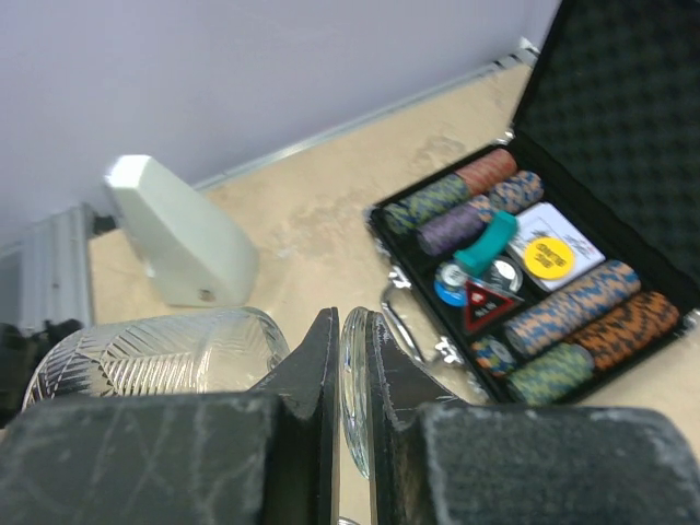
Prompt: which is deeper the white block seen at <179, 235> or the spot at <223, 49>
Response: the spot at <223, 49>

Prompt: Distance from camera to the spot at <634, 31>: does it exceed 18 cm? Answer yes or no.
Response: yes

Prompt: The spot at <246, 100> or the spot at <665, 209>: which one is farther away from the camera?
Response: the spot at <246, 100>

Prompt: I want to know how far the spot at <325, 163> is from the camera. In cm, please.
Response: 61.1 cm

